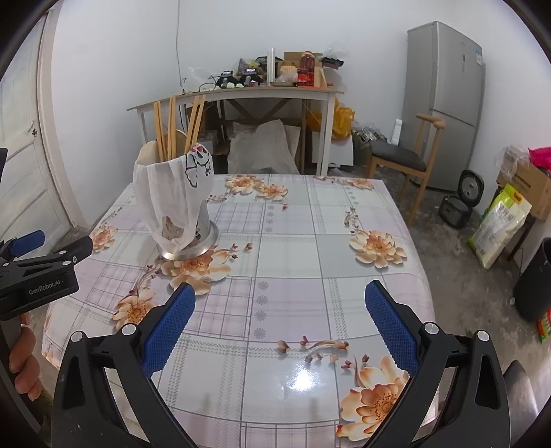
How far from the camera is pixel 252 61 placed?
1.473 m

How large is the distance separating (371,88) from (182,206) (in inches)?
87.75

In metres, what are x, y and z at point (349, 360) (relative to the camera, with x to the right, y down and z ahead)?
(0.077, 0.153, 0.198)

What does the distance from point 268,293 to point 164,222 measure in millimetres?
179

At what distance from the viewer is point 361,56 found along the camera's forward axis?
1481 mm

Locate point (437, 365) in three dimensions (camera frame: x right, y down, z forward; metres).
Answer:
(0.049, 0.044, 0.042)

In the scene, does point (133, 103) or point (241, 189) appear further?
point (133, 103)

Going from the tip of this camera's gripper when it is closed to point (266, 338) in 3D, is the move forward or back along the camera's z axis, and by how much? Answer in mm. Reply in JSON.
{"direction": "forward", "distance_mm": 97}

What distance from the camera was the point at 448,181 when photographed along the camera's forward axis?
155.8cm

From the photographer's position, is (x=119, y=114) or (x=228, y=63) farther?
(x=228, y=63)

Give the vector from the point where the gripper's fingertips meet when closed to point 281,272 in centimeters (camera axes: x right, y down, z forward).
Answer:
(-0.2, 3.1, 18.0)

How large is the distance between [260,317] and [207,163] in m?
0.225

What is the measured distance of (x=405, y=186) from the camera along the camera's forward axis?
1.366 meters

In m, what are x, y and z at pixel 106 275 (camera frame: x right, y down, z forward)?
(-0.313, 0.087, 0.276)

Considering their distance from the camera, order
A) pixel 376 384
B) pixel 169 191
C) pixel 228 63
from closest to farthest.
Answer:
1. pixel 376 384
2. pixel 169 191
3. pixel 228 63

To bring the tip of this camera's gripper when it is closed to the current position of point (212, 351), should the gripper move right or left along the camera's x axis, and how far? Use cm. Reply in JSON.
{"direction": "left", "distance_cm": 8.1}

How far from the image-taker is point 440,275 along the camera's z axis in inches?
34.30

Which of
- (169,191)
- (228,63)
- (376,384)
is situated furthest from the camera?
(228,63)

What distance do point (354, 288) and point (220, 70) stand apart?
2408mm

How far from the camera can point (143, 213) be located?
10.56 inches

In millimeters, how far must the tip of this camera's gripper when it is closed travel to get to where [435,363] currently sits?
99

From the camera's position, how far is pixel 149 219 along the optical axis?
26.9 centimetres

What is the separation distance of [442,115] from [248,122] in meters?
1.701

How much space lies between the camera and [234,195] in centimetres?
48.1

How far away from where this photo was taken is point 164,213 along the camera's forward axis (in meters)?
0.258

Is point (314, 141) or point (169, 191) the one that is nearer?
point (169, 191)

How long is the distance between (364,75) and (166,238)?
225.5cm
